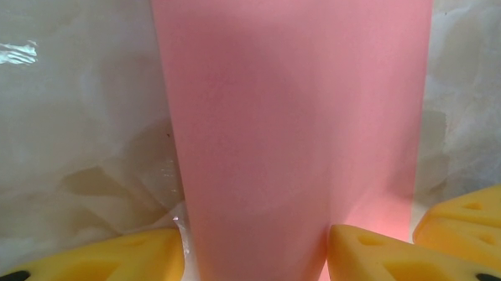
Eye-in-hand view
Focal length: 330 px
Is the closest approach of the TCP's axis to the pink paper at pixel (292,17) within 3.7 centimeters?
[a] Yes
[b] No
b
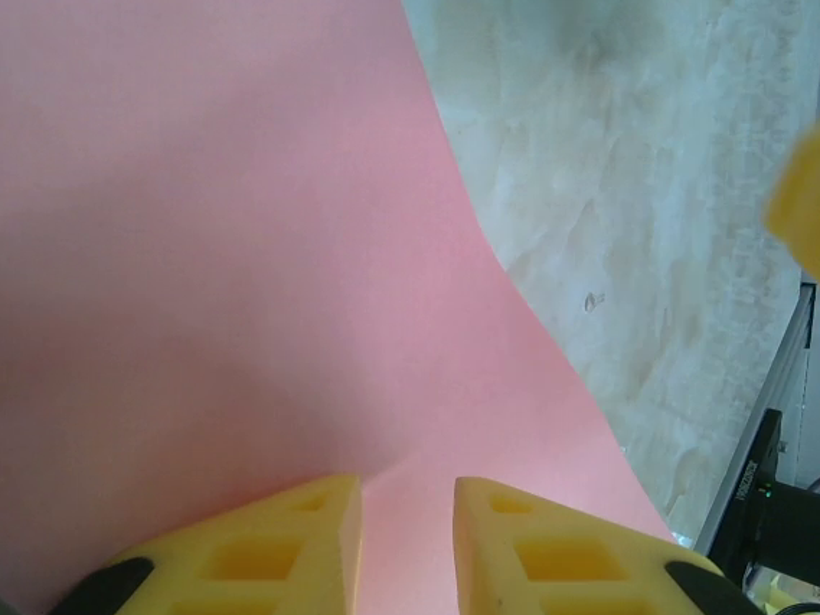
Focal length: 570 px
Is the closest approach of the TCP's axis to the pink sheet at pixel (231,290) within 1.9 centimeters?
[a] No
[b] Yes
a
